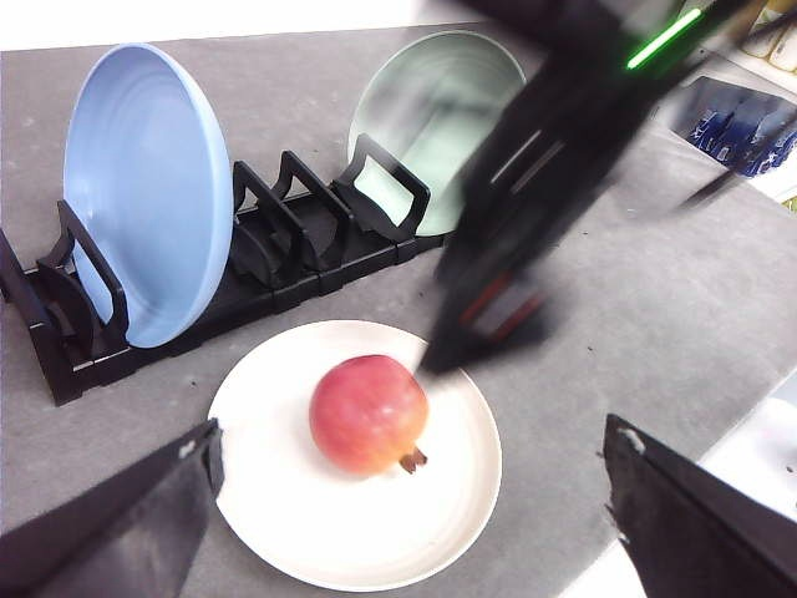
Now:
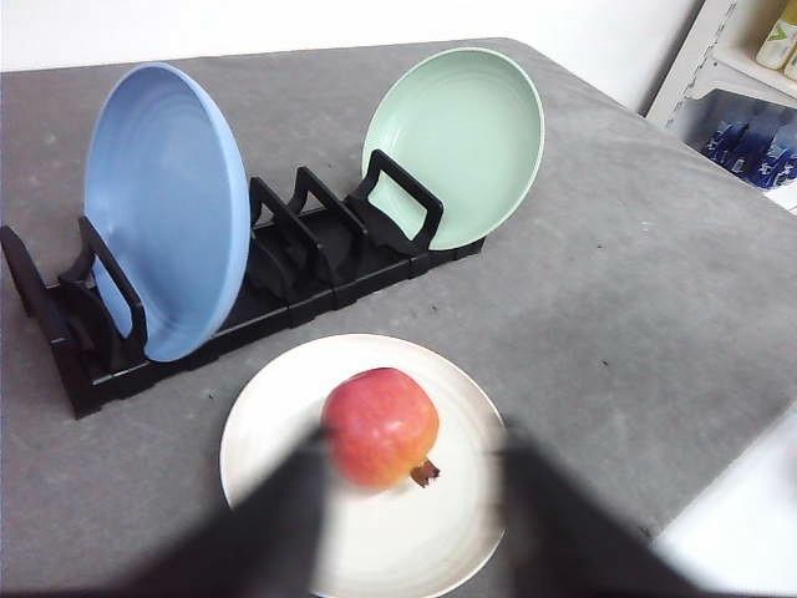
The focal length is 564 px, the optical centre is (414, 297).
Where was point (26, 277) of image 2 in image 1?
[4, 261]
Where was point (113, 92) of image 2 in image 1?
[93, 72]
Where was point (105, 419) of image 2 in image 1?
[86, 405]
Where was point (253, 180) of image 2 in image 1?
[237, 164]
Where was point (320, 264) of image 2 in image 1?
[306, 250]
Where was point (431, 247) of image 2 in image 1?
[418, 233]
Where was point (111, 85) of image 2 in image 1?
[91, 65]
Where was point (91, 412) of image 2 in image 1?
[71, 399]
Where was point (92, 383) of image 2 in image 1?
[73, 369]
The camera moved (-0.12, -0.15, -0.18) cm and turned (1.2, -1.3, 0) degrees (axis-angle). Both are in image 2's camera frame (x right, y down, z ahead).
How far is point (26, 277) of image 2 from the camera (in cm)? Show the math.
In image 1: (4, 261)
Lens distortion: small
With the camera's turn undone = (4, 261) rotated by (-1.2, 1.3, 0) degrees = (24, 273)
Disparity in y = 273 - 277 = -4 px, too small to triangulate
Depth by eye ≈ 36.3 cm
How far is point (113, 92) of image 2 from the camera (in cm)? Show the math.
In image 1: (93, 72)
Lens distortion: small
With the camera's turn undone = (93, 72) rotated by (-1.2, 1.3, 0) degrees = (112, 88)
Disparity in y = 88 - 92 = -4 px, too small to triangulate
Depth by eye ≈ 41.2 cm
